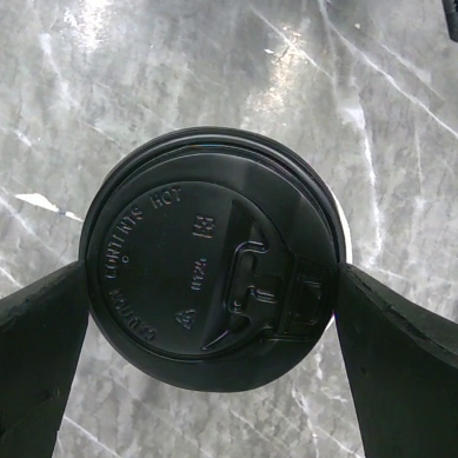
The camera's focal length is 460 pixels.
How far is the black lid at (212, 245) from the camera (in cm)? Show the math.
Actual size ≈ 8.5 cm
Edges: (181, 385), (239, 130)
Apparent size = √((239 − 181)² + (385 − 130)²) = 262 px
Distance from the camera = focal length × actual size / apparent size = 460 × 8.5 / 262 = 14.9 cm
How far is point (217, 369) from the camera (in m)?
0.15
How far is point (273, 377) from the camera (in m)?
0.15
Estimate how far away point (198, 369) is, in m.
0.15
